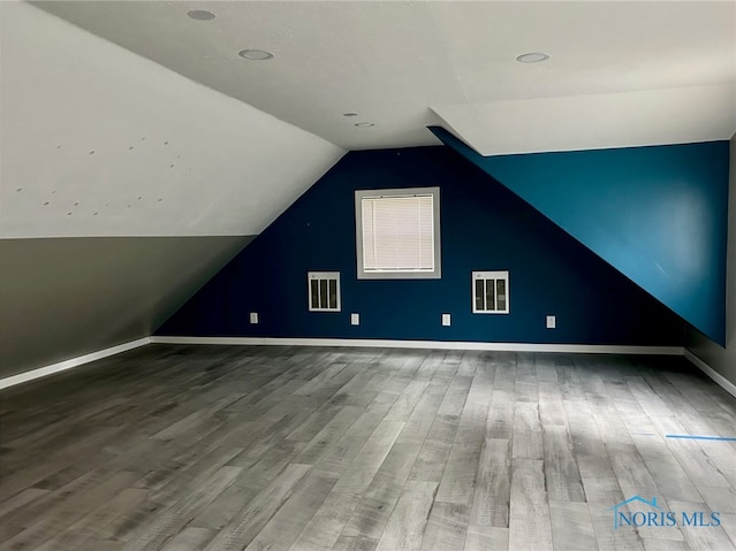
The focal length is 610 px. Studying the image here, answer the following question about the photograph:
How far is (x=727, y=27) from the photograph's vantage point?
2615 mm

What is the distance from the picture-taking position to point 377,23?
250 cm

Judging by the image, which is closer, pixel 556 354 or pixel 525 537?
pixel 525 537

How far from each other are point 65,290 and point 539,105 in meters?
3.60

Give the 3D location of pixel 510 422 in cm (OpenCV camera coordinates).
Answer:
(91, 94, 392)

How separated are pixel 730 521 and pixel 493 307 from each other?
3.65 metres

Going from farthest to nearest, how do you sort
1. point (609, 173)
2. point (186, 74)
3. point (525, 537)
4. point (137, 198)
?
point (609, 173) > point (137, 198) > point (186, 74) > point (525, 537)

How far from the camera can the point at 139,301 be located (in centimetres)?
582

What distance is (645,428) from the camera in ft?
12.3

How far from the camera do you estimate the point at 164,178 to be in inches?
158

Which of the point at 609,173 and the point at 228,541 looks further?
the point at 609,173

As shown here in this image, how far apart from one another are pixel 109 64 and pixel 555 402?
3.49 m

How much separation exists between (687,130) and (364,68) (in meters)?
2.54

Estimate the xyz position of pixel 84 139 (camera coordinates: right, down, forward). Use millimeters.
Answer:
(-1437, -689, 3106)

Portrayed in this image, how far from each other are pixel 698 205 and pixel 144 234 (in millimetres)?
4143

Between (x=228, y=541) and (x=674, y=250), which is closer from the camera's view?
(x=228, y=541)

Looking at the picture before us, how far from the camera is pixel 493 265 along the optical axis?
6.09m

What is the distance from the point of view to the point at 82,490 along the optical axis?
300 cm

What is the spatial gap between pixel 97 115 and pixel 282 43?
3.35 feet

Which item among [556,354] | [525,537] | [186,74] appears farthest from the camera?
[556,354]

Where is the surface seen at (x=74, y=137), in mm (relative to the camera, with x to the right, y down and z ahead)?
(-1456, -685, 3036)

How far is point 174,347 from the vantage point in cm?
661

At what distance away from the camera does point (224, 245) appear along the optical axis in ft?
20.1
